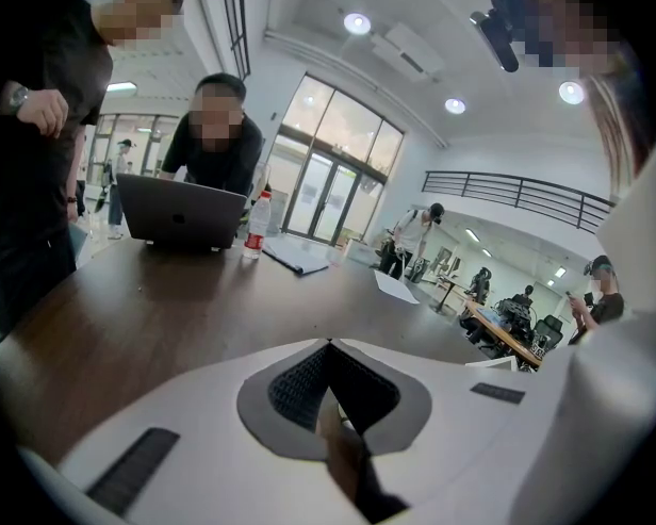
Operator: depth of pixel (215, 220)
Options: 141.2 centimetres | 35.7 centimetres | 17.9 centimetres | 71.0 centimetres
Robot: 35.7 centimetres
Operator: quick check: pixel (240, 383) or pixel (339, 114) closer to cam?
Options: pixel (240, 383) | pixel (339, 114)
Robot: pixel (240, 383)
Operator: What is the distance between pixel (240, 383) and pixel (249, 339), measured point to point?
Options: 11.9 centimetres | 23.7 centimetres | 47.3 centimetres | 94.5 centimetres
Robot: 23.7 centimetres
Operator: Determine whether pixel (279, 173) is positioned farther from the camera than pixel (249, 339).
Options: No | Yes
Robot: Yes
